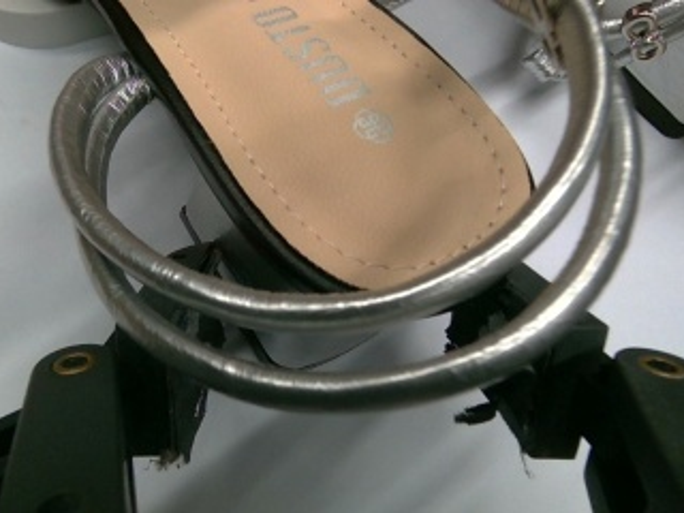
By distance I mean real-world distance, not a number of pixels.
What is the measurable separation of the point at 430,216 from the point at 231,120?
35 mm

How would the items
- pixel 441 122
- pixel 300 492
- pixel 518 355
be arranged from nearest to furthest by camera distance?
pixel 518 355, pixel 441 122, pixel 300 492

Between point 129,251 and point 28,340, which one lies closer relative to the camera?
point 129,251

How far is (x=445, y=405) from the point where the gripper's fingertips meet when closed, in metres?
0.040

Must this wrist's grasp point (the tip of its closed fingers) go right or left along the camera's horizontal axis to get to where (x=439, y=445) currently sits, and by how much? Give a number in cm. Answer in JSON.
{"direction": "right", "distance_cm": 2.4}

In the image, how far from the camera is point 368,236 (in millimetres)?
69

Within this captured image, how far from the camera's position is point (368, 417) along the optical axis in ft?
0.367

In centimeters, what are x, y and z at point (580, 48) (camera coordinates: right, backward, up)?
(3.5, -7.2, 3.1)

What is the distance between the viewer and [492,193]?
74 millimetres

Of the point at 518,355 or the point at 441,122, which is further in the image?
the point at 441,122

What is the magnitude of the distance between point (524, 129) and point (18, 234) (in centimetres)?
16.0

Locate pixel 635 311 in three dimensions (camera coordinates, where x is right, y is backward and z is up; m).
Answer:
(0.087, -0.146, -0.016)

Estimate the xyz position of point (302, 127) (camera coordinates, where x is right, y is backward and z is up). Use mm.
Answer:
(-7, -75, 21)

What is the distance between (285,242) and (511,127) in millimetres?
128

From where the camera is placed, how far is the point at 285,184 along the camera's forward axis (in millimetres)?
70

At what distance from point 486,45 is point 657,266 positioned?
0.321ft

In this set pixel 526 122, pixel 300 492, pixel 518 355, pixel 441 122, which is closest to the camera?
pixel 518 355

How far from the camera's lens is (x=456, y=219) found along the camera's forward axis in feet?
0.235

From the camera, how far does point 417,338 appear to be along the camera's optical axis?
10.8cm

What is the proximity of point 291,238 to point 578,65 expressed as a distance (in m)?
0.049

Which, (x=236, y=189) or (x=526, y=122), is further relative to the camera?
(x=526, y=122)

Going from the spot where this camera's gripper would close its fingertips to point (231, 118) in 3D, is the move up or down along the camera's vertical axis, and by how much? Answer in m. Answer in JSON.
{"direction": "up", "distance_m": 0.030}

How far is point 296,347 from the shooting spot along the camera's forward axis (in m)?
0.095

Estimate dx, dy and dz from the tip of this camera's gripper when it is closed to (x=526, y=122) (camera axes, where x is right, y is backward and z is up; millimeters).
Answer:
(65, -55, 54)

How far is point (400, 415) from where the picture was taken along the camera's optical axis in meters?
0.115

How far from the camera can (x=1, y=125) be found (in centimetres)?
11.7

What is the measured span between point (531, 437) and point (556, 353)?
0.015 metres
